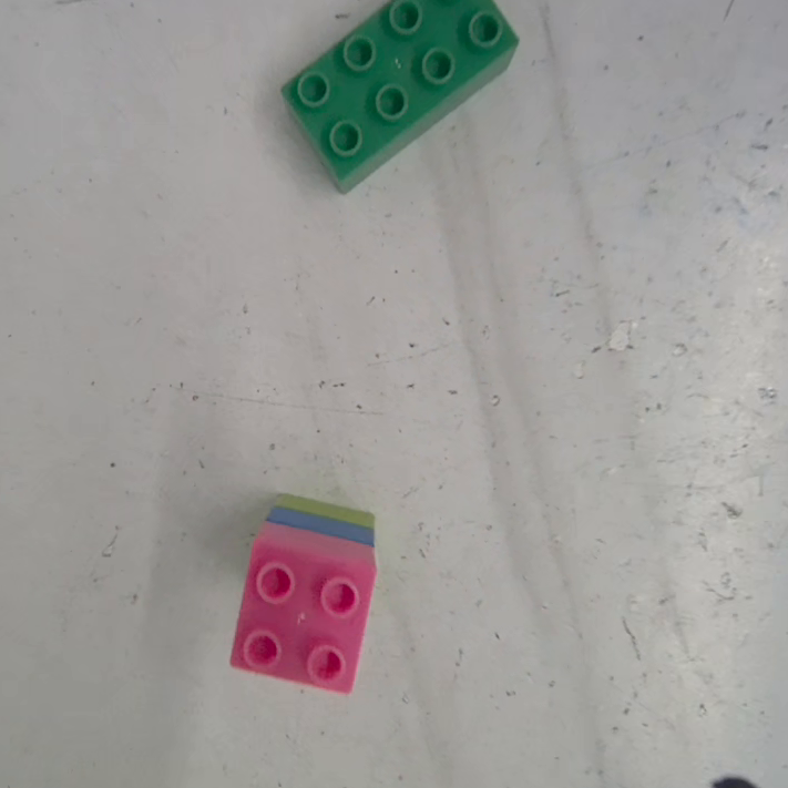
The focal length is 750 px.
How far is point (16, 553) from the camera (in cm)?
24.0
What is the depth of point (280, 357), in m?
0.232
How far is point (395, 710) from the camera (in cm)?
23.8
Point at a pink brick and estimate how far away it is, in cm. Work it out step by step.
Position in the image: (309, 574)
Edge pixels: (242, 595), (366, 620)
Apparent size = sqrt((366 - 242)^2 + (620 - 595)^2) = 126 px
True size ≈ 3.0 cm
Depth = focal length * true size / apparent size = 750 * 3.0 / 126 = 17.9 cm
